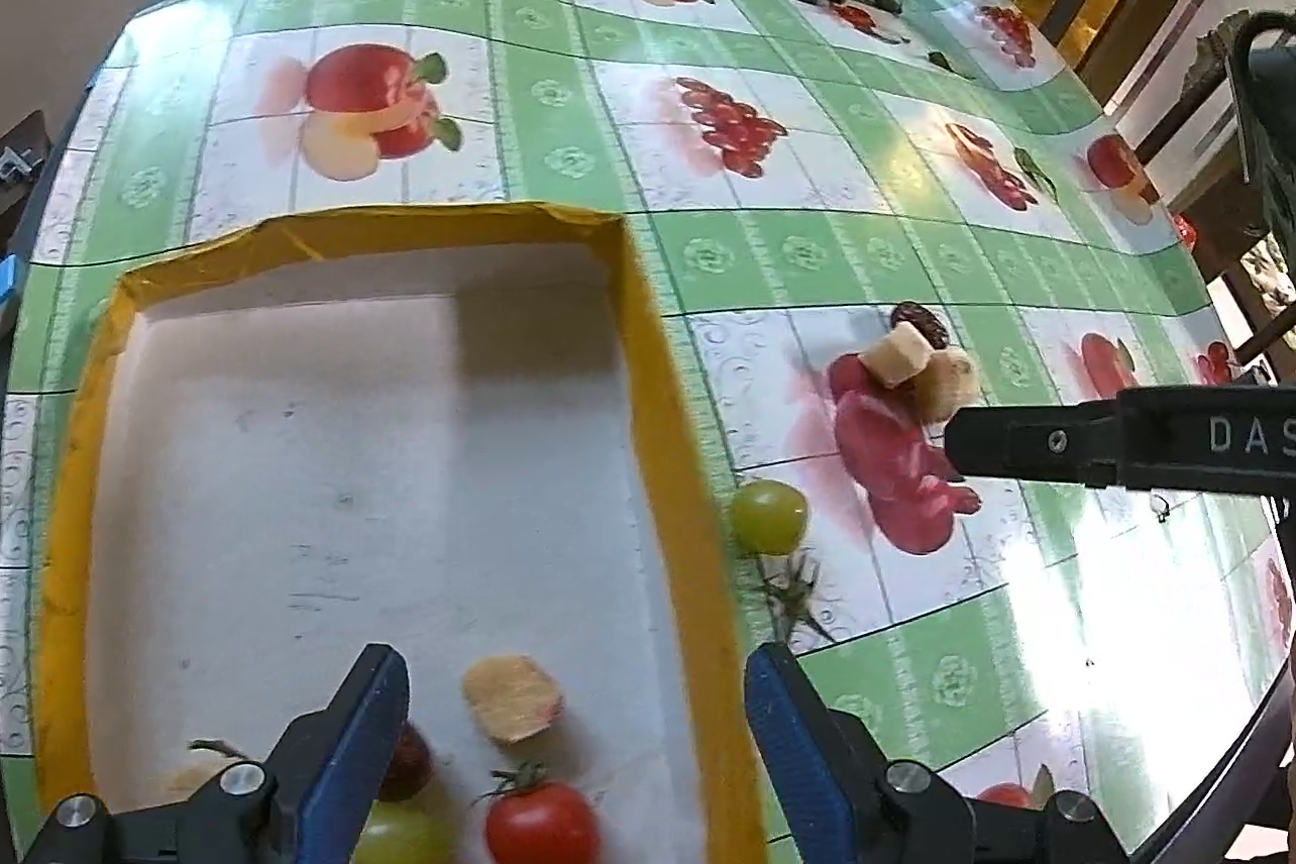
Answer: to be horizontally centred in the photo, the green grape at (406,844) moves right.
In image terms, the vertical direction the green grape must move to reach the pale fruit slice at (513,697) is up.
